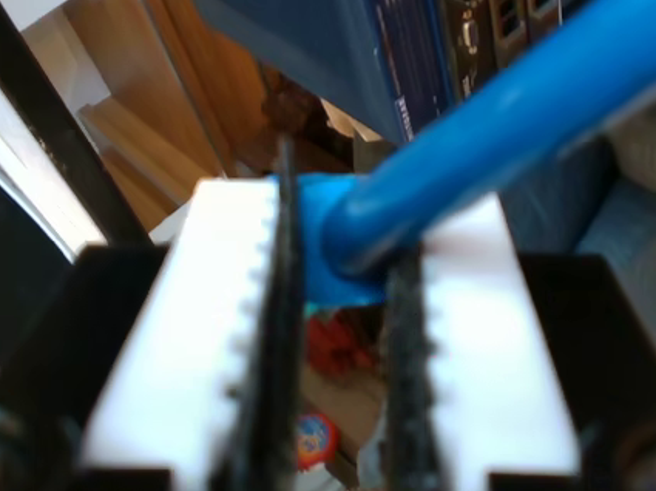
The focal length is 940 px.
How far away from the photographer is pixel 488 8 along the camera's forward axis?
508 mm

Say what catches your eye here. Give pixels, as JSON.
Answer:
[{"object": "cable", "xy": [562, 45]}]

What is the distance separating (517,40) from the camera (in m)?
0.544

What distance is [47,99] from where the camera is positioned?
1.229ft

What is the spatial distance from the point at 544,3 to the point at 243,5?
184 millimetres

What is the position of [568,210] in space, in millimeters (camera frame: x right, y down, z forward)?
(305, -44, 1181)

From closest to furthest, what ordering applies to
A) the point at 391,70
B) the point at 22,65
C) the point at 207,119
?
1. the point at 22,65
2. the point at 391,70
3. the point at 207,119

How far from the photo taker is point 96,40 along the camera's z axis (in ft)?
13.341

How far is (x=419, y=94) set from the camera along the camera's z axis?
0.525m

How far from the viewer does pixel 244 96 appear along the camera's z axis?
354.2cm

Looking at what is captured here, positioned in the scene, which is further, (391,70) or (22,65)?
(391,70)

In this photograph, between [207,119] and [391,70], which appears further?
[207,119]

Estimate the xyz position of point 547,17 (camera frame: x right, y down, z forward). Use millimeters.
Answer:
(130, -135, 552)

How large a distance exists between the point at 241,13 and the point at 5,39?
0.837 feet

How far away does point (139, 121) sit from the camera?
427.1cm

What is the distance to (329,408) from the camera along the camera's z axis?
4.299 meters

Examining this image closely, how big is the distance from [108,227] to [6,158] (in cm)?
5.2

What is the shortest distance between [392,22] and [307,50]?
0.081m
